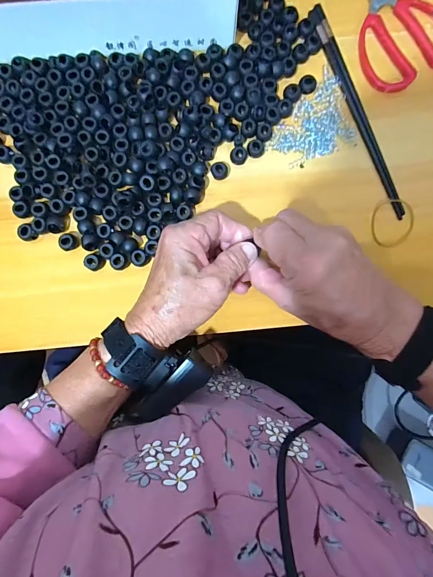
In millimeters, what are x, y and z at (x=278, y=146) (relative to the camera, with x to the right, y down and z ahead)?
(65, -148, 339)

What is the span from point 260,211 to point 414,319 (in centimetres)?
17.1

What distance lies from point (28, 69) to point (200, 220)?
0.25 meters

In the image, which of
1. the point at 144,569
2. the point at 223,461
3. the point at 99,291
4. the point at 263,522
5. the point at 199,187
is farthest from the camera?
the point at 99,291

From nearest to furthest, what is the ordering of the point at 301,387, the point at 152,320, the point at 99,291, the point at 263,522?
the point at 263,522
the point at 152,320
the point at 99,291
the point at 301,387

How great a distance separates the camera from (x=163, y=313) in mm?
255

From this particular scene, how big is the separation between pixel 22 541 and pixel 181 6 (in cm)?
43.9

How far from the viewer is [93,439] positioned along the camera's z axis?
0.848 feet

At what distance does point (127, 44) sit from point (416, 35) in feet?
0.98

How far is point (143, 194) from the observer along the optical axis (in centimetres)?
32.2

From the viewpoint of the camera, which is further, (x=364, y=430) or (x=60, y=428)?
(x=364, y=430)

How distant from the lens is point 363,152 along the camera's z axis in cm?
34.3

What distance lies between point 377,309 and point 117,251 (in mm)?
240

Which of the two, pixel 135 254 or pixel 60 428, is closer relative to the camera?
pixel 60 428

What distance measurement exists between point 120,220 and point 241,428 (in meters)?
0.22

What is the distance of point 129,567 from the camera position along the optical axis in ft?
0.50

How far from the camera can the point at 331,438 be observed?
292 millimetres

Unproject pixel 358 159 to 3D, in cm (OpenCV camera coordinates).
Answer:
(14.9, -13.6, 34.2)

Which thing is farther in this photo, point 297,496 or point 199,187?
point 199,187

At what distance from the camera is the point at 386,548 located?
18.1 cm

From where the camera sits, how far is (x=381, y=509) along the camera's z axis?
0.21m

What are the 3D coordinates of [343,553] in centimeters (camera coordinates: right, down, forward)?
(6.6, 13.7, 16.9)

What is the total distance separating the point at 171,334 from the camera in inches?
10.26
